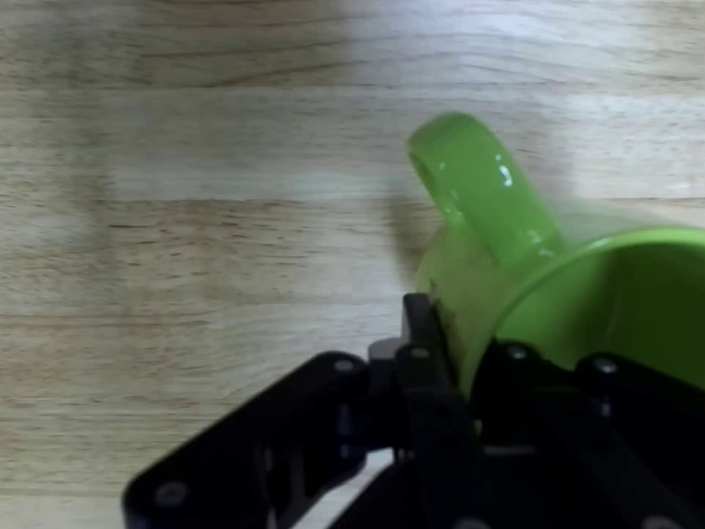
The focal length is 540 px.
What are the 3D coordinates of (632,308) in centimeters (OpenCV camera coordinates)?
(10.5, 1.7, 20.4)

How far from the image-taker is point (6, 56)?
9.53 inches

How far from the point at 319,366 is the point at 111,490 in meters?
0.234

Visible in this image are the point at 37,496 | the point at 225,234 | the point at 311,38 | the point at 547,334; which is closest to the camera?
the point at 547,334

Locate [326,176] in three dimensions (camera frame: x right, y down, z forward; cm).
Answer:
(-1.2, -4.1, 25.1)

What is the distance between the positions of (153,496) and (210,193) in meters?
0.188

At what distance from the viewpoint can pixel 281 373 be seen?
0.899 feet

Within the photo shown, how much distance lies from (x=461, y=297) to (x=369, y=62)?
13.4 cm

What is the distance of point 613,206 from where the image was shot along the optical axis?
250 millimetres

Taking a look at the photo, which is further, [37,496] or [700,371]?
[37,496]

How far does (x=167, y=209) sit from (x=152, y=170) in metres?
0.019

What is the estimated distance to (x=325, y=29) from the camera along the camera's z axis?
0.237 meters

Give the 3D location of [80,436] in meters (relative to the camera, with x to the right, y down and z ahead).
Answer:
(-0.145, 0.092, 0.285)

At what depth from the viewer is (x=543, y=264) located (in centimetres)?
12.7

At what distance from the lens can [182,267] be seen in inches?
10.33

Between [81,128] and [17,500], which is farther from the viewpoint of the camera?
[17,500]

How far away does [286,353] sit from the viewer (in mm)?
271

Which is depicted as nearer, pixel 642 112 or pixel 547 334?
pixel 547 334

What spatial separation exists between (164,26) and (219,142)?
5.5 cm

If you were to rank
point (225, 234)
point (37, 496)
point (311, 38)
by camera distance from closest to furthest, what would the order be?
1. point (311, 38)
2. point (225, 234)
3. point (37, 496)

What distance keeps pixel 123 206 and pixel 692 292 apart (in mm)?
237

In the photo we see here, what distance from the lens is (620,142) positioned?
0.245 metres

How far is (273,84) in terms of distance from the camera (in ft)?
0.796
